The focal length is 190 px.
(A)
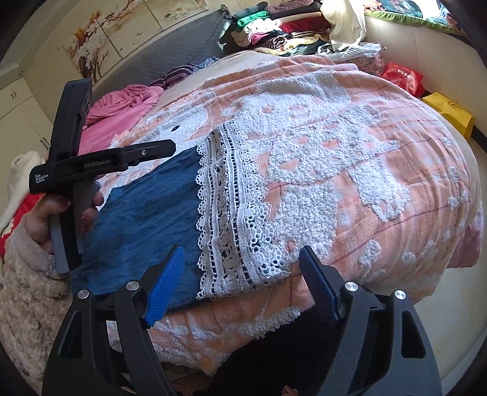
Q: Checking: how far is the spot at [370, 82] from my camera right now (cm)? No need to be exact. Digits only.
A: 22
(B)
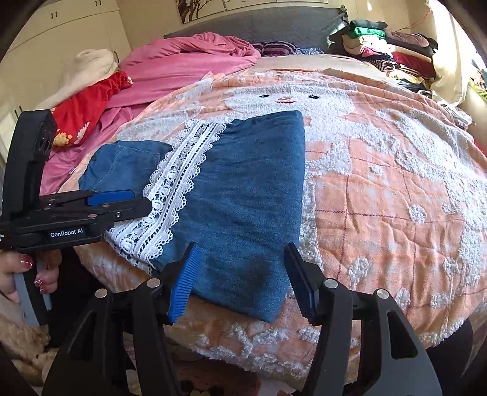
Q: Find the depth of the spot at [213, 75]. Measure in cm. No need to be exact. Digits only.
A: 72
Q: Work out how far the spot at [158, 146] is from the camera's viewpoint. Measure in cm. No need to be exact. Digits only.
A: 26
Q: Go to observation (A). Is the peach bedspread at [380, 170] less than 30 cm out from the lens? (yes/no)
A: yes
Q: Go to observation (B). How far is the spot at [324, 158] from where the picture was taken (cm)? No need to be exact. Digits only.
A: 19
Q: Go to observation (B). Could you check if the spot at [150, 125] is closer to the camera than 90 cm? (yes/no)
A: yes
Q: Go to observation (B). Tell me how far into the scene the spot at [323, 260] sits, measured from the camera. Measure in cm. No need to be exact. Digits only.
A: 13
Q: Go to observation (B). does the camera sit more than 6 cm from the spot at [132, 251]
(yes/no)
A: yes
